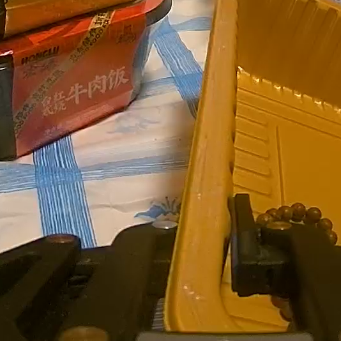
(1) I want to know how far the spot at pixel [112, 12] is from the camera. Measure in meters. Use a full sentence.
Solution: The range from the camera to the spot at pixel [112, 12] is 0.299 m.
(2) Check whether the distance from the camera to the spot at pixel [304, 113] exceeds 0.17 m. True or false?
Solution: true
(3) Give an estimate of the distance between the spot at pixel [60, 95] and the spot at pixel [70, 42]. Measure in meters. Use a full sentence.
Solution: The segment joining the spot at pixel [60, 95] and the spot at pixel [70, 42] has a length of 0.038 m.
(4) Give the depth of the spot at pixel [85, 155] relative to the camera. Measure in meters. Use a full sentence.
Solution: The camera sees the spot at pixel [85, 155] at a depth of 0.311 m.
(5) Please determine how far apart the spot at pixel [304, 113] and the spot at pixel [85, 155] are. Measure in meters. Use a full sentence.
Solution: In the real scene, the spot at pixel [304, 113] and the spot at pixel [85, 155] are separated by 0.146 m, point to point.
